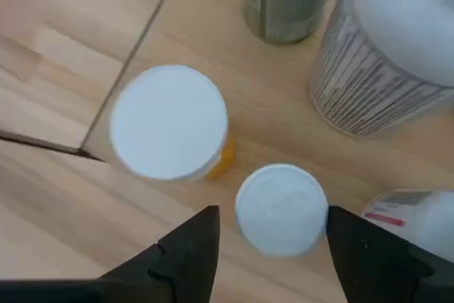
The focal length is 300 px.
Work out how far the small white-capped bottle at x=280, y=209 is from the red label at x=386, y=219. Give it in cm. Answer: 5.7 centimetres
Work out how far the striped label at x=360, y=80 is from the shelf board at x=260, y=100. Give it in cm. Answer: 7.9 centimetres
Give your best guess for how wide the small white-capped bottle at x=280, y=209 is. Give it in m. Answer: 0.032 metres
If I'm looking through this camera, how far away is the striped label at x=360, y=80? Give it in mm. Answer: 109 millimetres
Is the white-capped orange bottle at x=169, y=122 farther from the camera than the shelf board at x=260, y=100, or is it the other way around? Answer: the shelf board
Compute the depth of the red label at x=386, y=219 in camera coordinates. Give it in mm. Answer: 130 millimetres
